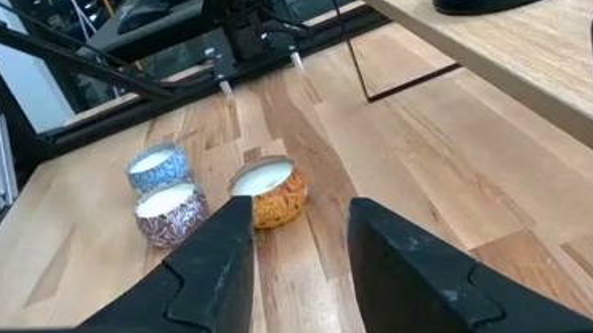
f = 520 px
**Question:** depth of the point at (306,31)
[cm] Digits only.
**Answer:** 79.7

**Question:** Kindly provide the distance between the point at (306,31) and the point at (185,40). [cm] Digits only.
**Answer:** 41.1

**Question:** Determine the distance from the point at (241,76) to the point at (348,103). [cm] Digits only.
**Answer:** 22.4

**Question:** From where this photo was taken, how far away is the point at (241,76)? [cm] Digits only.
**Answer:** 73.6

